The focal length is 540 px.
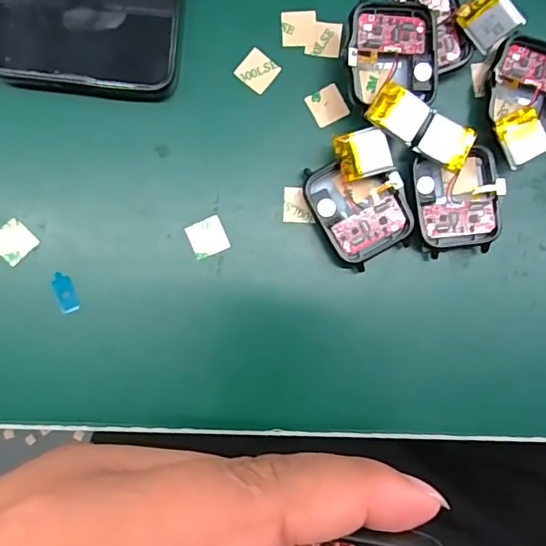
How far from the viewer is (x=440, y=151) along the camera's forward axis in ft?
0.736

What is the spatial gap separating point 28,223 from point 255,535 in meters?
0.176

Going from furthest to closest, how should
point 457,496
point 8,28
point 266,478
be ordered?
point 457,496 > point 8,28 > point 266,478

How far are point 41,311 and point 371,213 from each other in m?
0.146

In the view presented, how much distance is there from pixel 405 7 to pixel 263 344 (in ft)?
0.504

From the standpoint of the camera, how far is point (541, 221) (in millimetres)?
243

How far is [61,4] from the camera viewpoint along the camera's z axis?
0.223m

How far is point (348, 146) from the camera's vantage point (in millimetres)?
221

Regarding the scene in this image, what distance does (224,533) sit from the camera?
10.1 centimetres

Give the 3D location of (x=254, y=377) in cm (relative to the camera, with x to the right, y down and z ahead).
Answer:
(-0.8, 4.6, 23.4)

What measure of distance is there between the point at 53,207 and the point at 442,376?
0.184 m

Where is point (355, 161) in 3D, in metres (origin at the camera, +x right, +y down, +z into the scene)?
(0.034, -0.046, 0.223)

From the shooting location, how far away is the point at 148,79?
223mm

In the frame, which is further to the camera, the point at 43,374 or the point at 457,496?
the point at 457,496

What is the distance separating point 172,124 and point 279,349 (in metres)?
0.108

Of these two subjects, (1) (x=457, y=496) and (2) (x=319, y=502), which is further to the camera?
(1) (x=457, y=496)

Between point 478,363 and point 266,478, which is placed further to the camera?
point 478,363

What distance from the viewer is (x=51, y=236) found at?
228mm

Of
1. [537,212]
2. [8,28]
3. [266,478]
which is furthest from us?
[537,212]

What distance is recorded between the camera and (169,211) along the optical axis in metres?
0.232

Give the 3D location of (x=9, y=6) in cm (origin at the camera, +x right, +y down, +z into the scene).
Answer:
(-10.8, -11.0, 22.1)

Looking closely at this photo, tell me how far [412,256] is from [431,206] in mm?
23

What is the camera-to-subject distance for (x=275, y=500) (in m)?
0.106
